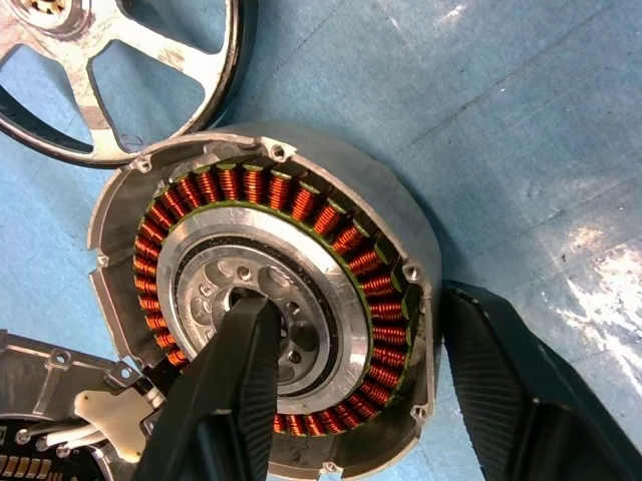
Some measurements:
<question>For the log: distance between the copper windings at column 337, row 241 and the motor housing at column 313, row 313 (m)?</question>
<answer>It comes to 0.019 metres.</answer>
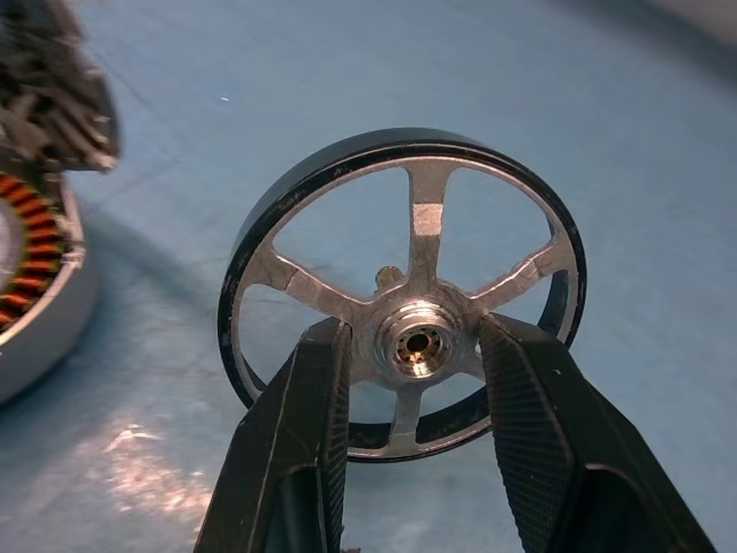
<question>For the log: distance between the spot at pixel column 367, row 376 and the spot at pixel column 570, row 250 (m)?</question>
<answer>It comes to 0.054 metres.</answer>
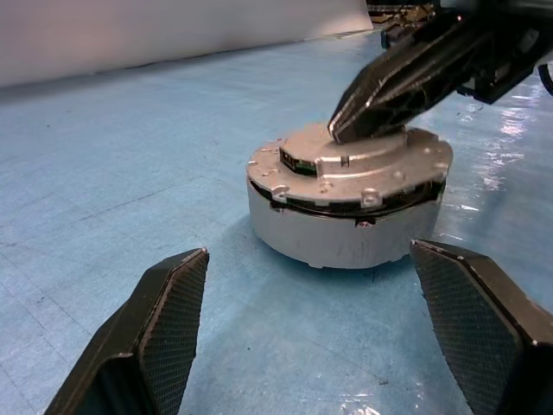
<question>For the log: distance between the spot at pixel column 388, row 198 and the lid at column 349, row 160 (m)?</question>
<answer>It comes to 0.021 metres.</answer>
